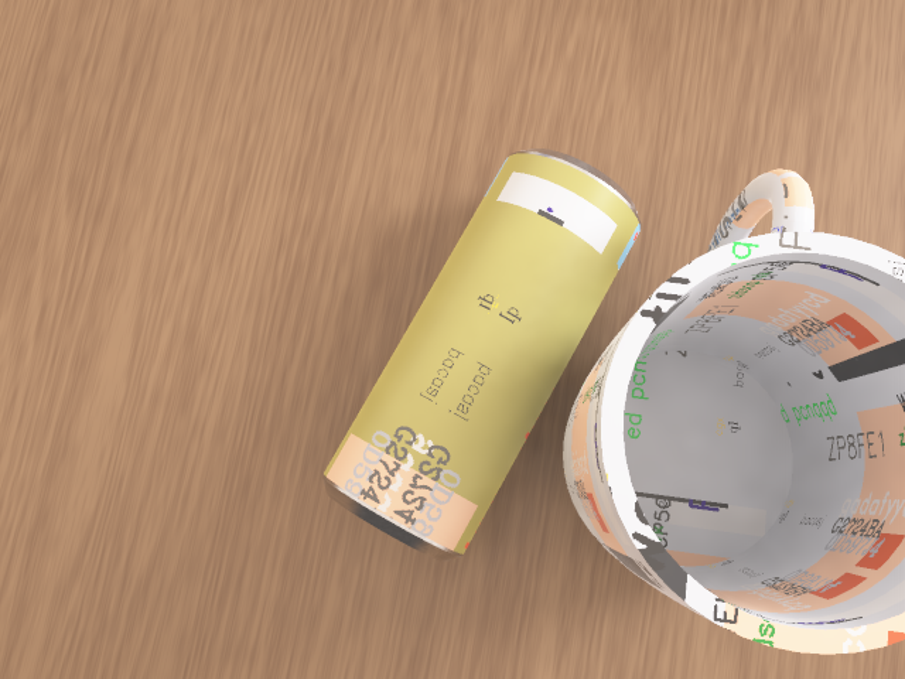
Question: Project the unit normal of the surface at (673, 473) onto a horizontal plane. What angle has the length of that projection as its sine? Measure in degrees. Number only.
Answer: 0

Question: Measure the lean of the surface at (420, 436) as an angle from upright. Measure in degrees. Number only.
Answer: 85

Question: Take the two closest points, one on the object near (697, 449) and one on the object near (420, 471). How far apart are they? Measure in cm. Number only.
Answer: 0.8

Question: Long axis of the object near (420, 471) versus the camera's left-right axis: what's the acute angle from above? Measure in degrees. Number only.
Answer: 61

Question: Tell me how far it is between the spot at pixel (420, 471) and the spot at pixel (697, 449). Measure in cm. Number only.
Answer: 10.5

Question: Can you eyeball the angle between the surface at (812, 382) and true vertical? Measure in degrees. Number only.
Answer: 3

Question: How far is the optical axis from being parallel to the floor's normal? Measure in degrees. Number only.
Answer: 10

